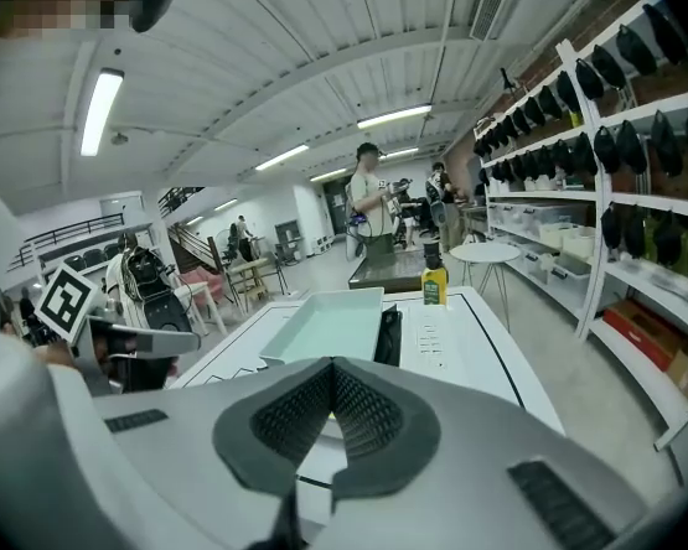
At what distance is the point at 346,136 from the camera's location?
3462 mm

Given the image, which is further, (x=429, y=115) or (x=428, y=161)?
(x=428, y=161)

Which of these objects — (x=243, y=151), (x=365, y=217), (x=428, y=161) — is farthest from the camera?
(x=428, y=161)

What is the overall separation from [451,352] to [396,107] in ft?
13.75

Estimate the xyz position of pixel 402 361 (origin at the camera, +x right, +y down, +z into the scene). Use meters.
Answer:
(0.083, 0.122, 0.247)

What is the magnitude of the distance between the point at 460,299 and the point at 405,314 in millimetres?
246

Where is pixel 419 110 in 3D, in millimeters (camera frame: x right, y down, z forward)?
(1227, -2589, 2283)

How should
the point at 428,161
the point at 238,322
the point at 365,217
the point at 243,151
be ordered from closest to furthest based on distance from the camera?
the point at 365,217, the point at 238,322, the point at 243,151, the point at 428,161

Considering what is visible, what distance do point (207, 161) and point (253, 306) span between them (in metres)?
3.04

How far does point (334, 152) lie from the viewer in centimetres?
457.8

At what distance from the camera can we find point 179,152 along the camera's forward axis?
2.18 meters

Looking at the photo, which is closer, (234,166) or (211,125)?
(211,125)

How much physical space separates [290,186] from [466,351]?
18.164 feet

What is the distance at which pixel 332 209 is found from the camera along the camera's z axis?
5.64 metres

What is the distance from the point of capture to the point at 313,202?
547.9 cm

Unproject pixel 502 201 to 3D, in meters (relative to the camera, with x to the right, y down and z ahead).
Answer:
(2.143, -0.975, 2.003)

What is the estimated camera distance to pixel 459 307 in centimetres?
45.1

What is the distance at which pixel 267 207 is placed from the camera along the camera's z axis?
485.3 cm

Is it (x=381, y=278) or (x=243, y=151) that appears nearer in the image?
(x=381, y=278)

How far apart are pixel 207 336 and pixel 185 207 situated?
427.0cm

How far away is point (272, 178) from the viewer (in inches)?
184.45

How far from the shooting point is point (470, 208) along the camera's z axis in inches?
132.51

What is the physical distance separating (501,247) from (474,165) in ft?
9.62
